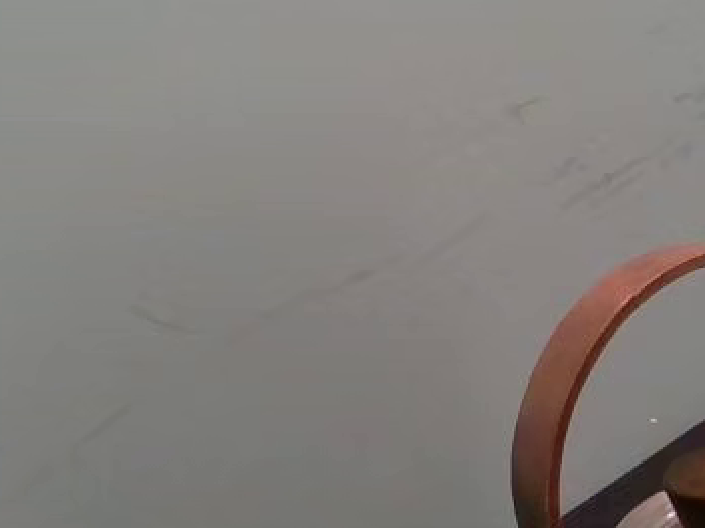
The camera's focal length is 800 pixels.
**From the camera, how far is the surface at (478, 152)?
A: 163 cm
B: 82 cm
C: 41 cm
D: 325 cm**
C

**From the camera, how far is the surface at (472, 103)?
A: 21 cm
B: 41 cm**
B

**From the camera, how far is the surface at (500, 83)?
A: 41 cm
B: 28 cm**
A

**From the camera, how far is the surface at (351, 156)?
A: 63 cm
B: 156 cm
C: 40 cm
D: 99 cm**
C

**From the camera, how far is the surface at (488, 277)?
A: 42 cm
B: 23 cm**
A

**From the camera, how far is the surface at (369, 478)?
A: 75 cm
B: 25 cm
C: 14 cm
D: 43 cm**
D

